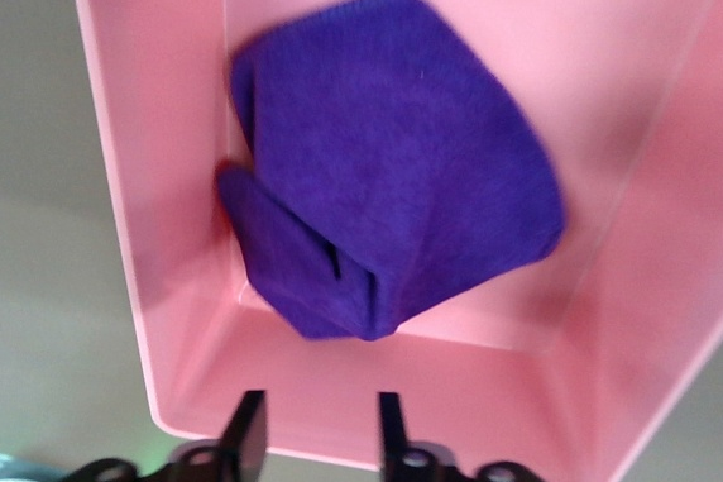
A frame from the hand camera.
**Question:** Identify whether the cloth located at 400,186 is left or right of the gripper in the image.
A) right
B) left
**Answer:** A

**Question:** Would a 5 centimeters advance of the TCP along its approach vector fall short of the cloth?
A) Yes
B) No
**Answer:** A

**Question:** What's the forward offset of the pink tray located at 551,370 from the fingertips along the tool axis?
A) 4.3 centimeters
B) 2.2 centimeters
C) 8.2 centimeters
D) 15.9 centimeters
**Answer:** D

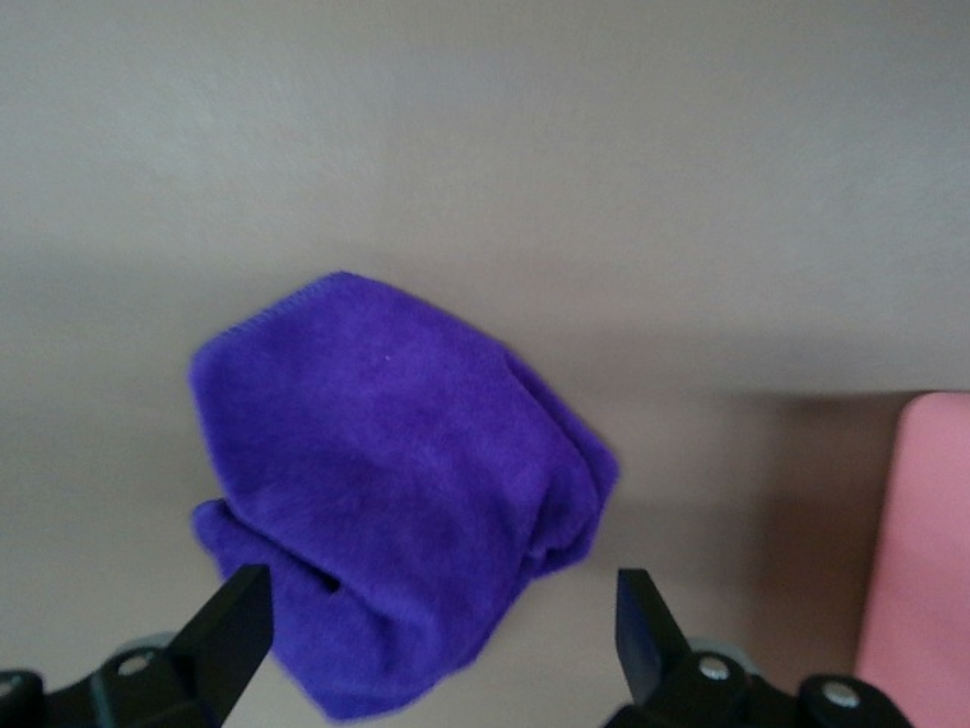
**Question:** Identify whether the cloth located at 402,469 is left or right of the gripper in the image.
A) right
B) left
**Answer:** B

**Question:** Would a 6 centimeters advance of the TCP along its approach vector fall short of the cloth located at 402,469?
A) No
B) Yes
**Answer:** B

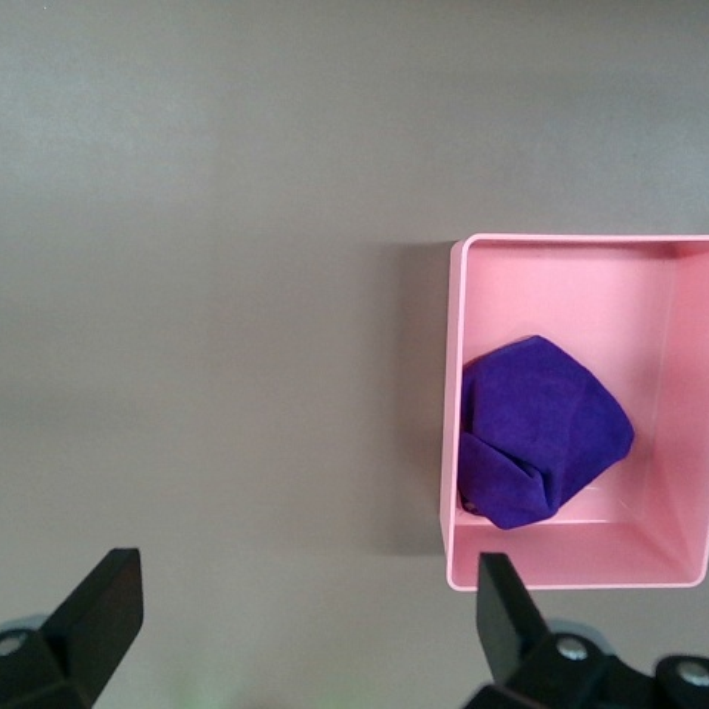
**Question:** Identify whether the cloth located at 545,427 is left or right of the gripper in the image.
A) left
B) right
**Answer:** B

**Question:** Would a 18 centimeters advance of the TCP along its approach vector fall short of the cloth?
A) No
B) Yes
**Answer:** B

